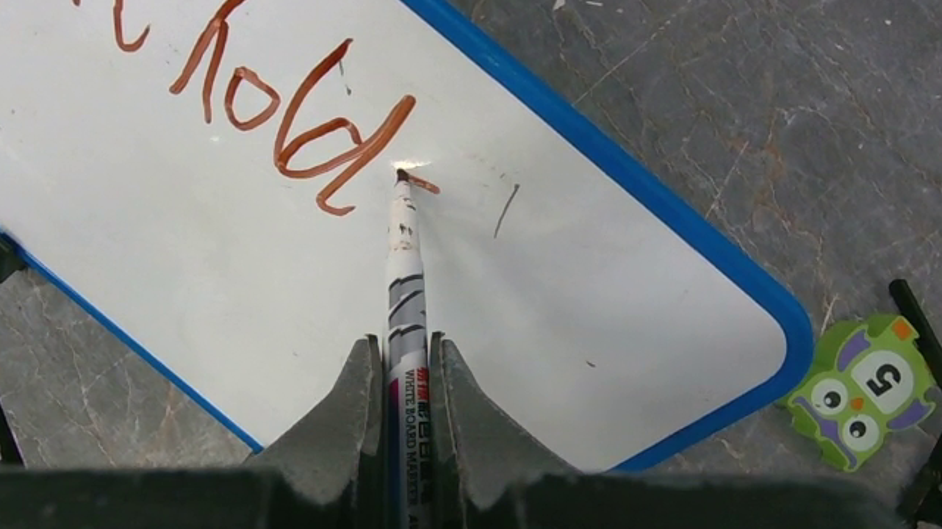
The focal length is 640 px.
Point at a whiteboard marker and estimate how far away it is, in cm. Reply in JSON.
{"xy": [404, 281], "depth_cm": 14.4}
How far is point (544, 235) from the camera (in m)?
0.17
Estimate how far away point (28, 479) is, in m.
0.03
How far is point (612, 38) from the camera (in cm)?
31.3
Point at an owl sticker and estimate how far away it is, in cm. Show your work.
Pixel: (863, 390)
Endpoints: (798, 430), (916, 344)
Size in the image = sqrt((916 - 798)^2 + (430 - 344)^2) = 146 px
Real size ≈ 6.7 cm
Distance from the camera = focal length * real size / size in the image = 640 * 6.7 / 146 = 29.4 cm
